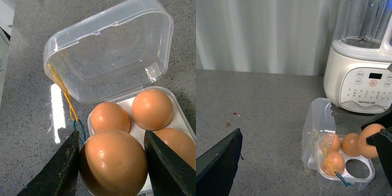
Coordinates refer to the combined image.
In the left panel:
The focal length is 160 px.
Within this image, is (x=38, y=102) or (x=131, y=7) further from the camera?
(x=38, y=102)

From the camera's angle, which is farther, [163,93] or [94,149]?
[163,93]

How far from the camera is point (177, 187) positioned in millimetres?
63

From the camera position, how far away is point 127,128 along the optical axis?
0.578ft

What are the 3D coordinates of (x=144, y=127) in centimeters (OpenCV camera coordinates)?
(4.9, 3.1, 17.0)

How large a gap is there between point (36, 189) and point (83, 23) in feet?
0.335

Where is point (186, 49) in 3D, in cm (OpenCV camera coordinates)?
(13.2, -7.2, 24.4)

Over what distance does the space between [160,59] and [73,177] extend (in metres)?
0.132

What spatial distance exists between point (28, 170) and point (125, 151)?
204mm

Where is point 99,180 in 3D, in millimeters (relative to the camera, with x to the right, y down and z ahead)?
(1, 40, 79)

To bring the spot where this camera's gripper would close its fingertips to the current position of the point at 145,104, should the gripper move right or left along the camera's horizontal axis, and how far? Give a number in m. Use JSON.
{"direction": "right", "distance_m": 0.040}

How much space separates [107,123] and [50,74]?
0.241ft

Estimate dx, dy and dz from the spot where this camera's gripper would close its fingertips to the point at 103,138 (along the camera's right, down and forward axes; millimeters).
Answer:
(-3, -2, -12)

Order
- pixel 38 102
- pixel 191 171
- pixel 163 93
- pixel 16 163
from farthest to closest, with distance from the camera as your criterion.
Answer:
pixel 38 102, pixel 16 163, pixel 163 93, pixel 191 171

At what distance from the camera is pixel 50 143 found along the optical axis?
0.789 feet

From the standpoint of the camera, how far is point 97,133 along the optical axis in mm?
95

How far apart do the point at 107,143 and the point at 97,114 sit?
0.085m

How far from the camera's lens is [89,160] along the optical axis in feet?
0.274

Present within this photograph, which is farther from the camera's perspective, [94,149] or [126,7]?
[126,7]

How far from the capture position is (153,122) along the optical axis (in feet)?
0.525

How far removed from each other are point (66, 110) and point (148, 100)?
0.145 metres

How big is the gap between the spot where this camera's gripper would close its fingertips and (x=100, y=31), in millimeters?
67

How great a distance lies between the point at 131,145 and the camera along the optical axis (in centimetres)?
8.5

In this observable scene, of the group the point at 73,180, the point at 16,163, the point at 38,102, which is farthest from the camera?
the point at 38,102

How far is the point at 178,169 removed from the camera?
67mm

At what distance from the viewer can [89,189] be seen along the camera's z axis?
0.273 ft

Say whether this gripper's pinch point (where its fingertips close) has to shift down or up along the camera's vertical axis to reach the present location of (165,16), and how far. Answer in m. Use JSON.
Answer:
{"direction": "up", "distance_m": 0.078}
